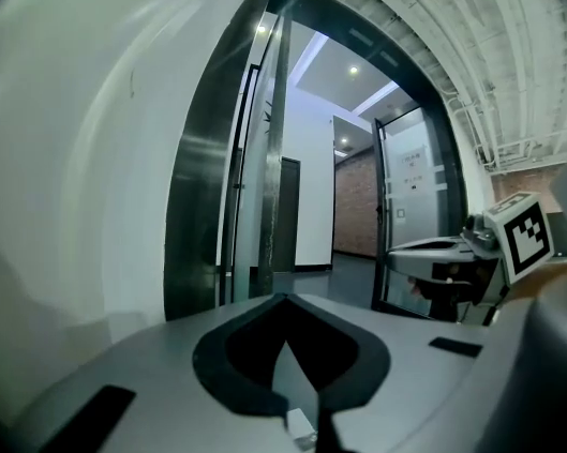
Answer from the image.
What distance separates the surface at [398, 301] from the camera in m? 1.22 m
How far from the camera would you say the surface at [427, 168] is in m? 1.01 m
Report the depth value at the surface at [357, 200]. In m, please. 3.86 m
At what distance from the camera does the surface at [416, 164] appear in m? 1.10 m
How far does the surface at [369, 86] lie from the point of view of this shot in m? 2.52 m
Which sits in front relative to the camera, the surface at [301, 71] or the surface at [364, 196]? the surface at [301, 71]
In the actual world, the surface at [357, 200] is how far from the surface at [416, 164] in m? 2.87 m
